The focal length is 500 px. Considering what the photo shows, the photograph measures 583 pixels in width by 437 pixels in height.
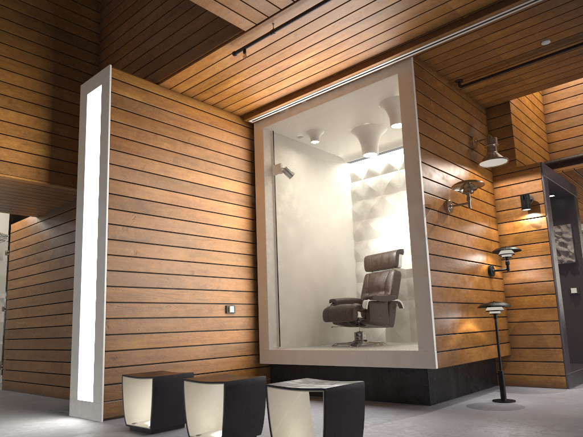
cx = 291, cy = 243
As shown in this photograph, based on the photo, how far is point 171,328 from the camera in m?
4.64

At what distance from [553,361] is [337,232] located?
281 centimetres

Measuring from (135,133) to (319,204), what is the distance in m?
2.48

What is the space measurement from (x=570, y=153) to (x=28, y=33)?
21.2 ft

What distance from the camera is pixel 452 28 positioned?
13.3ft

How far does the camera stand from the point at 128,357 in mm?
4289

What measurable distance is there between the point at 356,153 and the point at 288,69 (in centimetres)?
216

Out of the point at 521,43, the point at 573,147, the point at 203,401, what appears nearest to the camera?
the point at 203,401

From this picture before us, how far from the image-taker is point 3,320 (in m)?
7.87

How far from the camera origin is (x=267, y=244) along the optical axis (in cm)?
548

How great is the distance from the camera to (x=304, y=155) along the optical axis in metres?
6.17

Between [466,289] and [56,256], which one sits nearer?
[466,289]

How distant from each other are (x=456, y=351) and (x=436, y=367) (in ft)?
1.33

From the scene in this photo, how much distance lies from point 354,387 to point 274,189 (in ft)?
10.9

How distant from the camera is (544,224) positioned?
17.1 feet

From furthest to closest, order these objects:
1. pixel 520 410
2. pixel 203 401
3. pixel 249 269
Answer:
pixel 249 269, pixel 520 410, pixel 203 401

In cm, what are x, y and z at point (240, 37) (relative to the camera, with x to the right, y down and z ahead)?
(-42, -170, 416)

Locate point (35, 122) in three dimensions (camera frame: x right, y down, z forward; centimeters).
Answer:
(-261, -124, 515)

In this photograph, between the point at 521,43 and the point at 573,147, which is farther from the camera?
the point at 573,147

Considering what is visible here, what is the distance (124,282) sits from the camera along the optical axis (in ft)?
14.3

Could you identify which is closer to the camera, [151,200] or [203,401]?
[203,401]

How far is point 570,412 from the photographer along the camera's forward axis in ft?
12.2

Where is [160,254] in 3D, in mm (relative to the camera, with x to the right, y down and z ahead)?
(-1208, 101, 4661)
